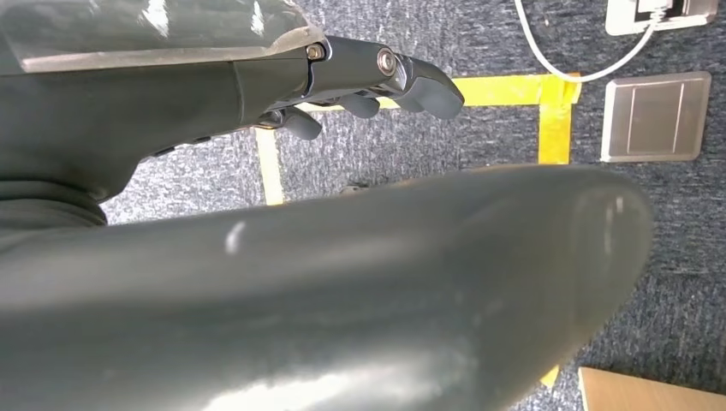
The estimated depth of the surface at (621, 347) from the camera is 583 mm.
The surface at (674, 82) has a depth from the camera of 471 mm.
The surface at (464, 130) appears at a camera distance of 587 mm.
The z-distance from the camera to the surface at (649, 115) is 489 mm.
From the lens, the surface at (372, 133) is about 648 mm away.
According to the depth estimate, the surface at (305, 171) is 725 mm from the camera.
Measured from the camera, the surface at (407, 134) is 625 mm away.
